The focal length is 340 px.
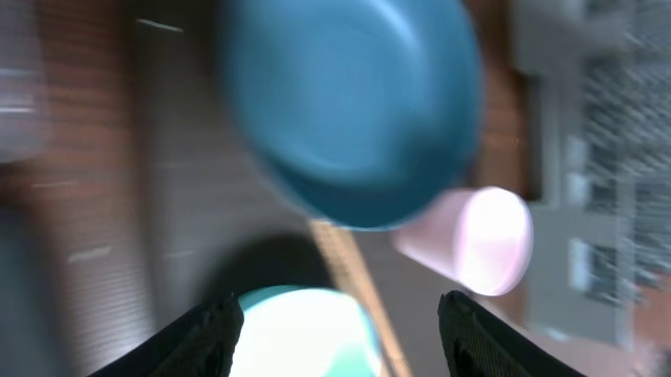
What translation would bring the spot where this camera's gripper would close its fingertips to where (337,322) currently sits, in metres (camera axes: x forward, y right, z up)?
(0.163, 0.000, -0.067)

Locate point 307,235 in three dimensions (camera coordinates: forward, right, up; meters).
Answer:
(0.263, -0.023, -0.035)

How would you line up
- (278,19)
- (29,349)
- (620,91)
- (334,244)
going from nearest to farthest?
(29,349)
(278,19)
(334,244)
(620,91)

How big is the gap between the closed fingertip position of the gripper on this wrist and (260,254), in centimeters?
16.0

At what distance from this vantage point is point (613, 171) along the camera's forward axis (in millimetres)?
330

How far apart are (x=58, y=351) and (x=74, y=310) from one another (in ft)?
0.076

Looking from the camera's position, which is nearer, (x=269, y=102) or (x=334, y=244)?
(x=269, y=102)

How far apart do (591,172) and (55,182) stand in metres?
0.448

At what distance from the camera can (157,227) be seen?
21.1 centimetres

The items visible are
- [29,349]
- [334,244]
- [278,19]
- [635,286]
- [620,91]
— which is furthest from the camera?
[635,286]

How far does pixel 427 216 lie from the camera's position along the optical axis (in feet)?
0.867

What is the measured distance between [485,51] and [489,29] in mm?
25

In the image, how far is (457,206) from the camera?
23.9 cm

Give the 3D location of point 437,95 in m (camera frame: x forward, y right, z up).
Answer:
(0.292, 0.086, 0.080)

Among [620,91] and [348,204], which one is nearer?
[348,204]

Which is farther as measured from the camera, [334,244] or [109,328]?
[334,244]

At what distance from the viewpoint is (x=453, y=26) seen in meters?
0.270

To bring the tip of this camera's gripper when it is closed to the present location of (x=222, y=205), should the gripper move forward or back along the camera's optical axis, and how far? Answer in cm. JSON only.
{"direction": "forward", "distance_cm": 13.5}

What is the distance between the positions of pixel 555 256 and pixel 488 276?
20.5cm

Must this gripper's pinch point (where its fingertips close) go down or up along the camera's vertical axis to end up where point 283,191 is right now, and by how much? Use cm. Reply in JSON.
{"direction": "up", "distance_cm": 3.2}

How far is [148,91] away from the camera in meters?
0.205

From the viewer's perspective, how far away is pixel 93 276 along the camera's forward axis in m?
0.196

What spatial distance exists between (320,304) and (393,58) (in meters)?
0.209

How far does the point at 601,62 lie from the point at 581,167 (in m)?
0.103

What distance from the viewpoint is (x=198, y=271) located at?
0.735 feet

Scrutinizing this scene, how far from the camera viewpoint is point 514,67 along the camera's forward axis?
38.4 cm

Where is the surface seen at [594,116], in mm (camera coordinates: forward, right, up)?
(336, 256, 72)
